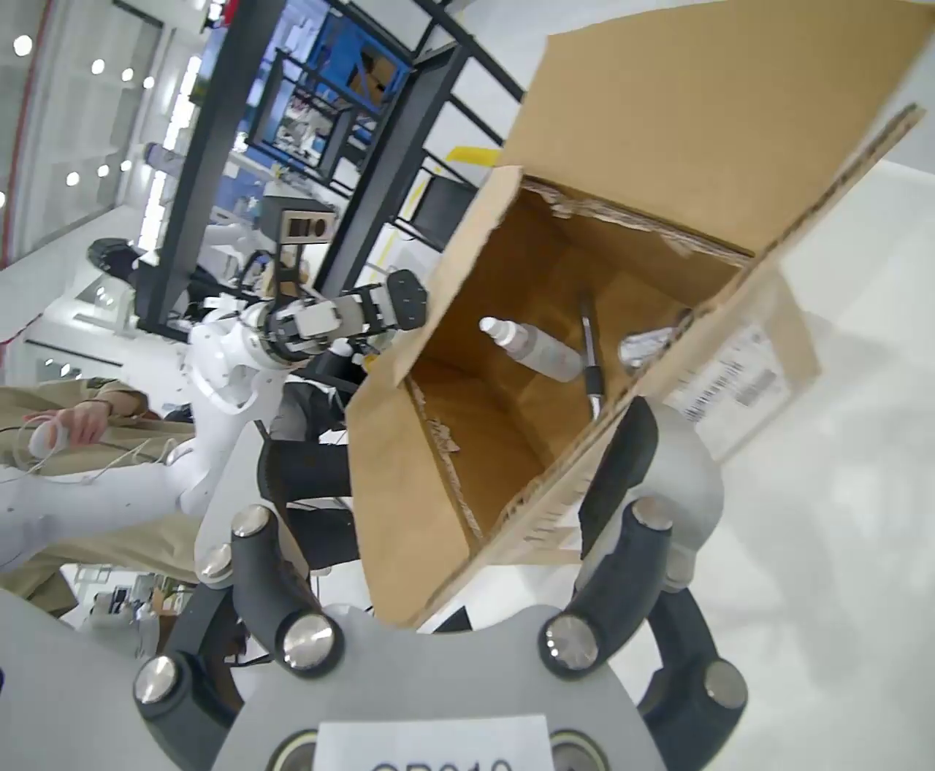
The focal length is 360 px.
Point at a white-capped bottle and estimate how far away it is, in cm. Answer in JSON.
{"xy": [527, 344], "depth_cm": 36.3}
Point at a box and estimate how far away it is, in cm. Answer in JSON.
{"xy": [673, 148], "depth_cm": 19.7}
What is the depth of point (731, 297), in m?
0.158
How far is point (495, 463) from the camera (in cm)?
36.2
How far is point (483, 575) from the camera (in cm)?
44.1
